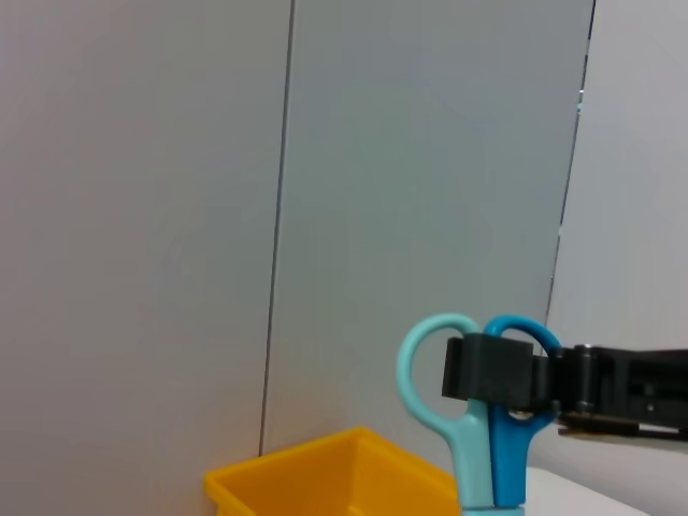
Input: In terms of distance to the camera, which is greater: pixel (310, 223) or pixel (83, 335)?
Output: pixel (310, 223)
Input: What distance separates pixel (549, 178) from the camera?
Output: 67.9 cm
Input: If I'm looking through this camera, how far away is pixel (187, 487)?
Output: 40.7 cm
Input: Determine the distance from pixel (48, 40) to pixel (356, 69).
Output: 20.6 cm
Input: Camera distance of pixel (356, 69)?
Output: 44.6 cm
Input: what is distance of pixel (208, 20) to the camera
Output: 36.0 cm
Input: Along the viewing direction, how far away is pixel (48, 40)?
Output: 30.3 cm
Input: Please compute the straight-line distance between pixel (549, 178) and pixel (83, 335).
Output: 50.2 cm
